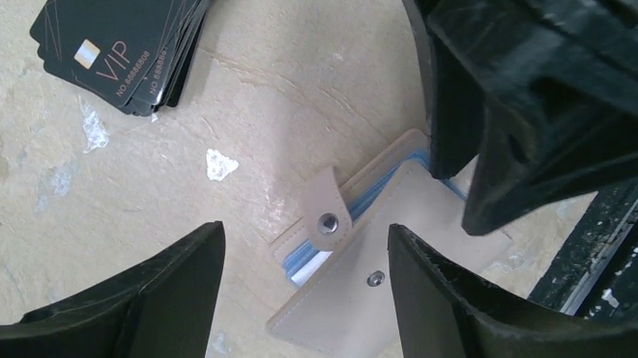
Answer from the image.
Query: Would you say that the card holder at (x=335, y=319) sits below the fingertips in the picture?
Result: Yes.
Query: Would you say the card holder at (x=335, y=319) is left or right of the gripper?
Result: Right.
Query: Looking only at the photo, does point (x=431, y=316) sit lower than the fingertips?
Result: Yes.
